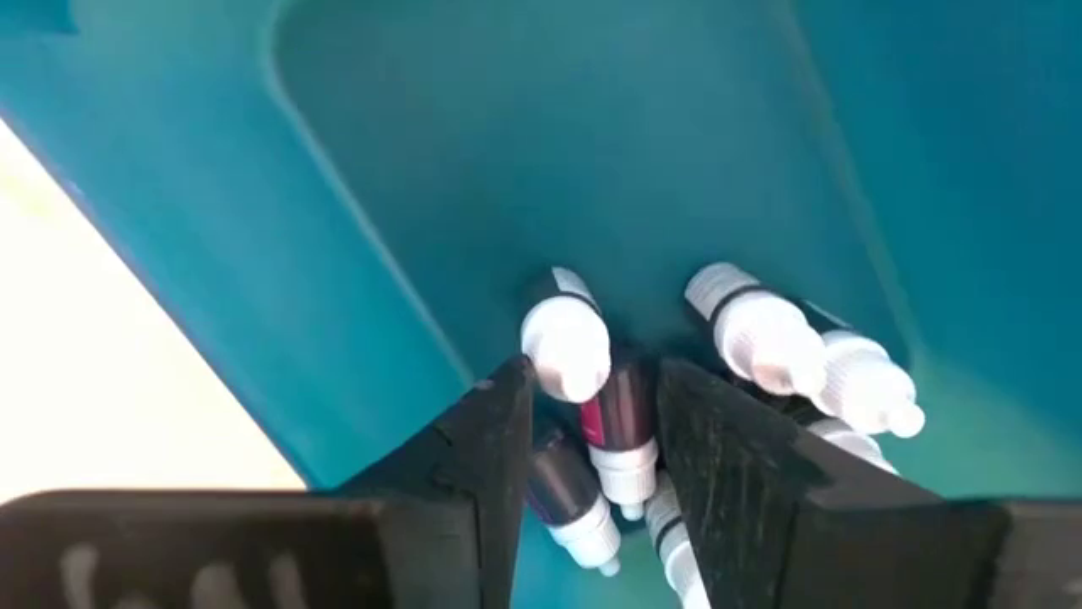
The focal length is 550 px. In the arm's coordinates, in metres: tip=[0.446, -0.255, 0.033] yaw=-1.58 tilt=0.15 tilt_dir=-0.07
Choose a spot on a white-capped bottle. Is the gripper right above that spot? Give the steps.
White-capped bottle: at (869, 391)
Where the gripper would land: (594, 400)
Gap right in the image ~ 0.051 m
Gap up in the image ~ 0.004 m
Image right, in the arm's axes = (cos(yaw), sin(yaw)) = (cos(-1.58), sin(-1.58)) = (-0.009, -1.000)
Image up, in the arm's axes = (-sin(yaw), cos(yaw)) = (1.000, -0.009)
Move = gap right * image right + gap up * image up = 0.051 * (-0.009, -1.000) + 0.004 * (1.000, -0.009) = (0.004, -0.051) m
Goal = tip + move = (0.446, -0.255) + (0.004, -0.051) = (0.450, -0.306) m
Distance to move = sqrt(0.004**2 + (-0.051)**2) = 0.051 m
Lined up (within 0.02 m)? 0.051 >= 0.02, so no
